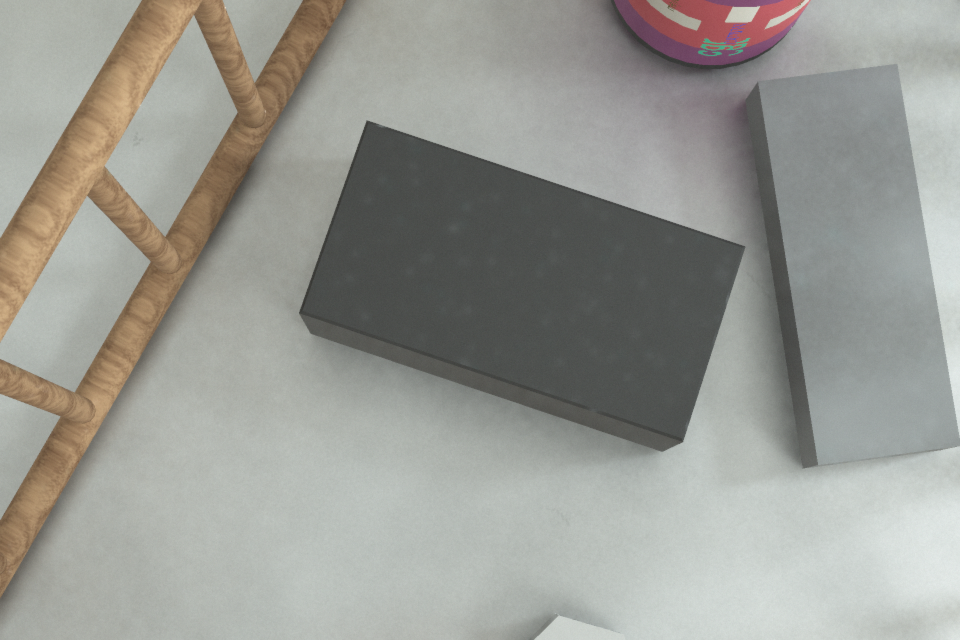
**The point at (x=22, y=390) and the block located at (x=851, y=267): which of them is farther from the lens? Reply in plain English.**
Between the point at (x=22, y=390) and the block located at (x=851, y=267), the one lying at greater depth is the block located at (x=851, y=267).

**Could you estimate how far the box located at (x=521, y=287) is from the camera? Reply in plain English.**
The box located at (x=521, y=287) is at a depth of 48.1 cm.

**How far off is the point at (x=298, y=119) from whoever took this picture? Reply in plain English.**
The picture puts the point at (x=298, y=119) at a depth of 53.3 cm.

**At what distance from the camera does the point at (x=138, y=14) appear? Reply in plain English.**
From the lens, the point at (x=138, y=14) is about 38.3 cm away.

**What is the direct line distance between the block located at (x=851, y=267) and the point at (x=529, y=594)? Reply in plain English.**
The real-world distance between the block located at (x=851, y=267) and the point at (x=529, y=594) is approximately 12.9 cm.

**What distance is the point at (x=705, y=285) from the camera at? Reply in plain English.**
The depth of the point at (x=705, y=285) is 48.2 cm.

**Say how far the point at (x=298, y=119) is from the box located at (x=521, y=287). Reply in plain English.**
The distance from the point at (x=298, y=119) to the box located at (x=521, y=287) is 9.6 cm.

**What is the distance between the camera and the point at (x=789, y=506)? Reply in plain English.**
The camera is separated from the point at (x=789, y=506) by 52.1 cm.

